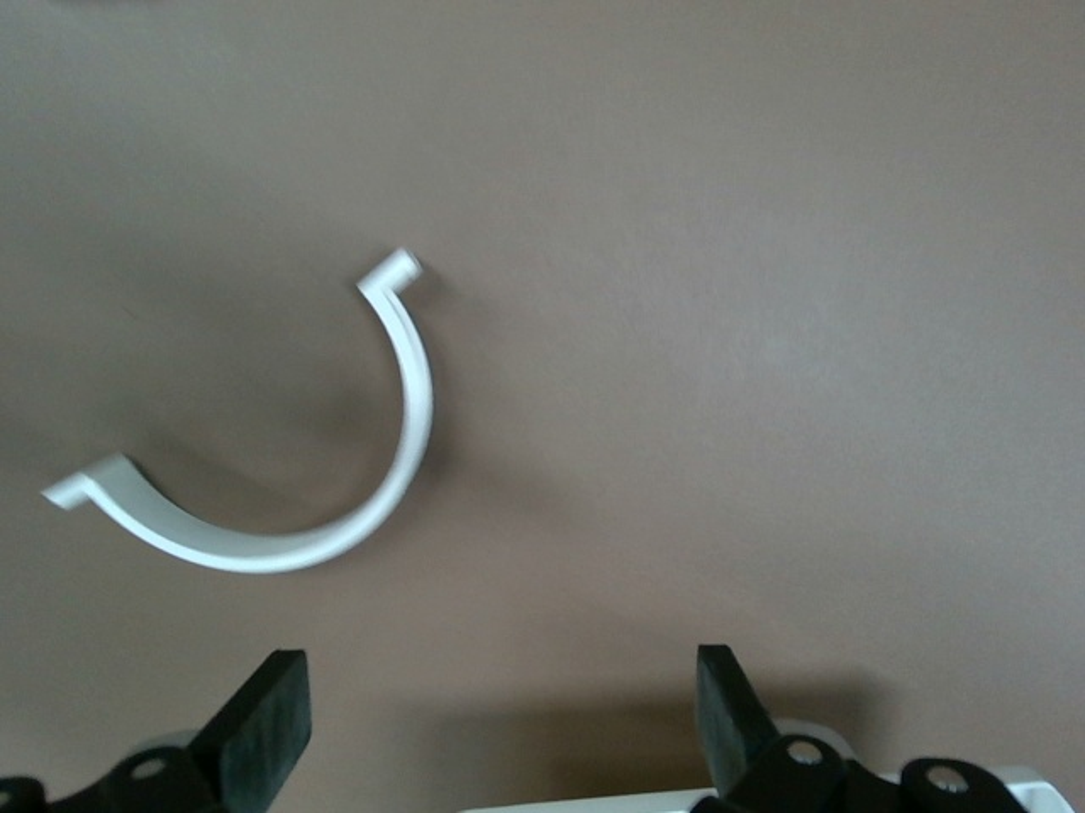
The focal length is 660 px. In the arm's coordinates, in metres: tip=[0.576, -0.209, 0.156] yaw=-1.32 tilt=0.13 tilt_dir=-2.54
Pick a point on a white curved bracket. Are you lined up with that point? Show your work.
White curved bracket: at (114, 483)
Where the gripper would land: (511, 472)
Error right in the picture ~ -0.183 m
Error up in the picture ~ 0.004 m
Picture right, in the arm's axes = (cos(yaw), sin(yaw)) = (cos(-1.32), sin(-1.32)) = (0.248, -0.969)
Picture up, in the arm's axes = (-sin(yaw), cos(yaw)) = (0.969, 0.248)
Move = error right * picture right + error up * picture up = -0.183 * (0.248, -0.969) + 0.004 * (0.969, 0.248) = (-0.042, 0.178) m
Target = tip + move = (0.576, -0.209) + (-0.042, 0.178) = (0.534, -0.031) m
Length of the move = sqrt((-0.042)**2 + 0.178**2) = 0.183 m
Lined up (within 0.02 m)? 0.183 >= 0.02, so no
